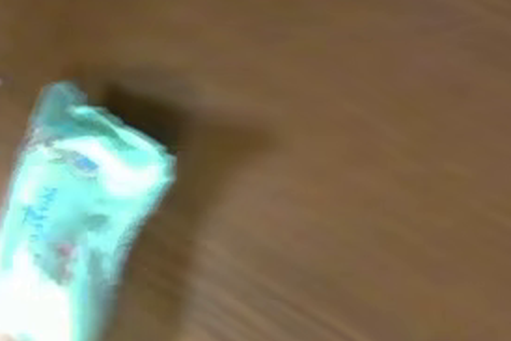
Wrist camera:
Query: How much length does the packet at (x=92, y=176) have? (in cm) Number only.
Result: 11.0
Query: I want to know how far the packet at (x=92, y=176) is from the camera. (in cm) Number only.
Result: 26.2
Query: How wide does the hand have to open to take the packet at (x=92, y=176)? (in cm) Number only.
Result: 5.8
